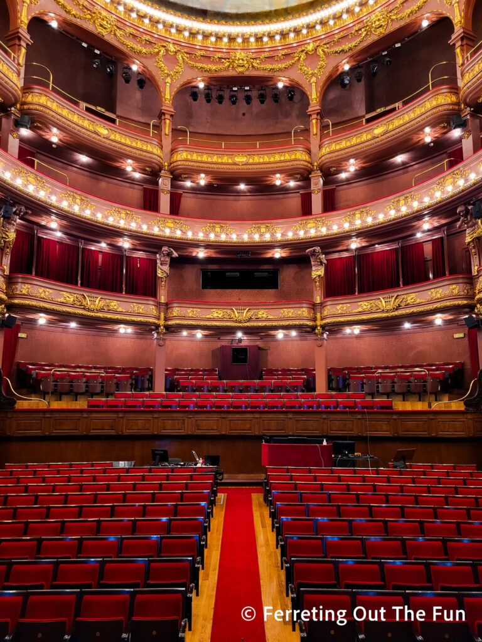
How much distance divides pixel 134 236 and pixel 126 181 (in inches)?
119

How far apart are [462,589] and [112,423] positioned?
22.0ft

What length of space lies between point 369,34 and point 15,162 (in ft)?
38.1

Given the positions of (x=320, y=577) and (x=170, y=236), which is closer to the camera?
(x=320, y=577)

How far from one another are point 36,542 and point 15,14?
1356cm

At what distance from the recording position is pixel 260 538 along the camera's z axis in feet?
15.6

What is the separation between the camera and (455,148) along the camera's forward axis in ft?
41.8

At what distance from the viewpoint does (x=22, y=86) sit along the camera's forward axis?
1142 centimetres

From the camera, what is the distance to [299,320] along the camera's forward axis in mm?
13609

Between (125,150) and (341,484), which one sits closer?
(341,484)

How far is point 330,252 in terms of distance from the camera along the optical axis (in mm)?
14844

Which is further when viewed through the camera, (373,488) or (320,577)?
(373,488)

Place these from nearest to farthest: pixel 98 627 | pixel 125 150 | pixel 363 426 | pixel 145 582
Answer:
pixel 98 627
pixel 145 582
pixel 363 426
pixel 125 150

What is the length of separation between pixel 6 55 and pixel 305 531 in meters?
12.3

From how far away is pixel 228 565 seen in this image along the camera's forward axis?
404cm

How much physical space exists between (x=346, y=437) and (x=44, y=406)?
6.38 metres

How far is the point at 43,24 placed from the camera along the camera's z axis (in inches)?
551

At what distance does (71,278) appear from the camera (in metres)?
13.1

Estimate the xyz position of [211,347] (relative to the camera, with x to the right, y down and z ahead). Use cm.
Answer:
(-104, 91, 1498)

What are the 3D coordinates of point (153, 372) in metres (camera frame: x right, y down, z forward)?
(-2.77, 1.64, 13.59)

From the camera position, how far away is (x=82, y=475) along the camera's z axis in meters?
5.66

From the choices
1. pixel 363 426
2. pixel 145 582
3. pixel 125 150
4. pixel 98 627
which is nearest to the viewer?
pixel 98 627

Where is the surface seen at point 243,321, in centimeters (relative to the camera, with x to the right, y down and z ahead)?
(7, 1, 1384)
